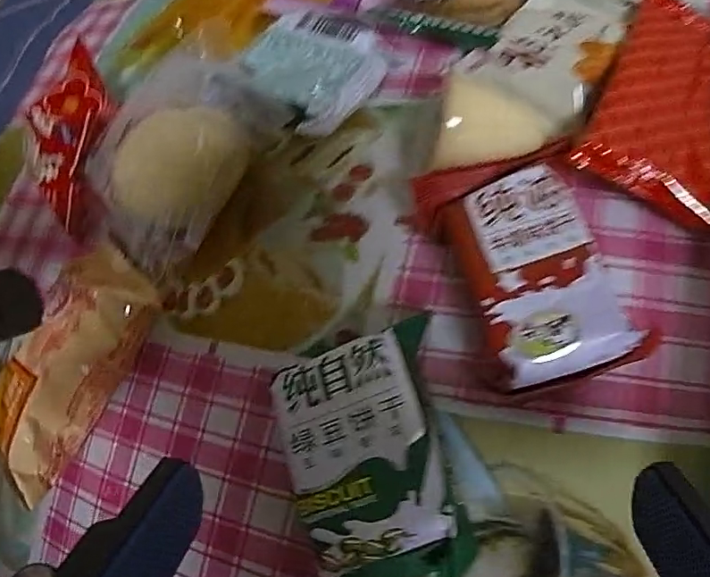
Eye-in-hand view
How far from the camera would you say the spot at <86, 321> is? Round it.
7 inches
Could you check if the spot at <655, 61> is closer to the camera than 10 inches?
yep
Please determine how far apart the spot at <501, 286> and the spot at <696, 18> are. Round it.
6 inches
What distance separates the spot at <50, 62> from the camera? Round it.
13 inches
